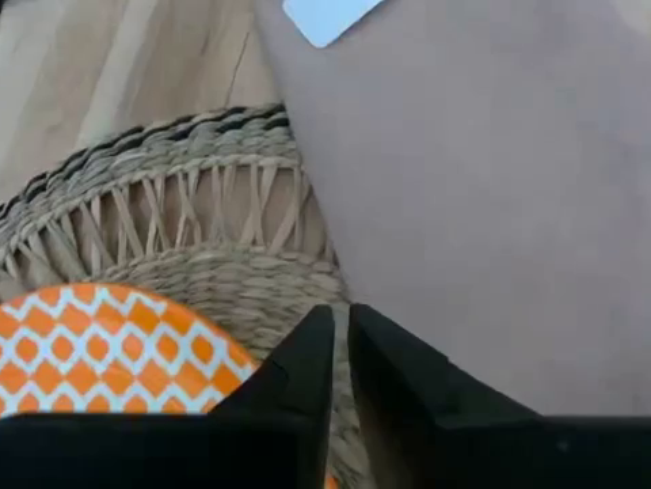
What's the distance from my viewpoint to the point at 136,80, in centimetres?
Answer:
about 21.2cm
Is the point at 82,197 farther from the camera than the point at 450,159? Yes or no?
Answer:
yes
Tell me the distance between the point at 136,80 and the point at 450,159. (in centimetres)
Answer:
about 15.5cm
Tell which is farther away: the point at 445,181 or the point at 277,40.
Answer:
the point at 277,40
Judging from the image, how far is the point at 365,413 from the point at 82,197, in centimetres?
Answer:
about 17.5cm
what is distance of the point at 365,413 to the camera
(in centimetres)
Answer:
about 8.9cm
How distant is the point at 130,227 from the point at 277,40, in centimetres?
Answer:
about 10.5cm
